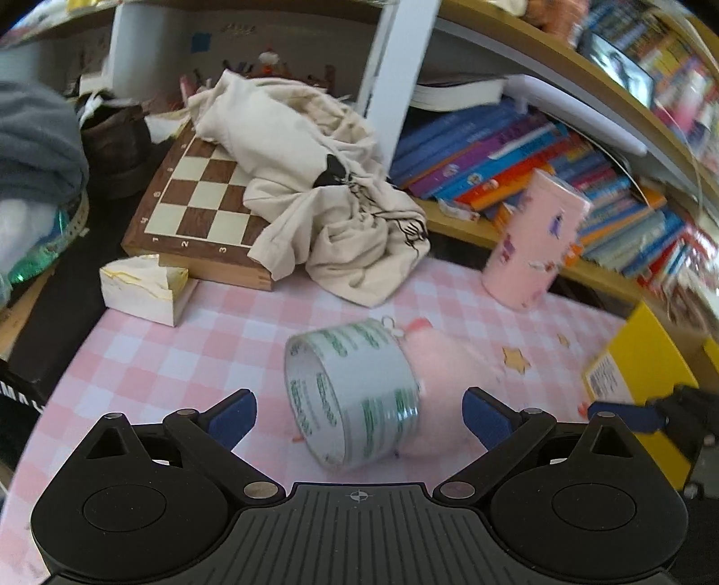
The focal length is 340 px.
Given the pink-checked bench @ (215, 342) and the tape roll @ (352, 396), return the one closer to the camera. The tape roll.
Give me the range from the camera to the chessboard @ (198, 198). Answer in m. Approximately 0.273 metres.
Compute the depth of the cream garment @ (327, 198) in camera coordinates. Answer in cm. Approximately 28.1 centimetres.
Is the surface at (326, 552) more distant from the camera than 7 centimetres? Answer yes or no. No.
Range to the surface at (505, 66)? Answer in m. Approximately 0.445 metres.
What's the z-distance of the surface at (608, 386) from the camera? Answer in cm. Approximately 28.4 centimetres.
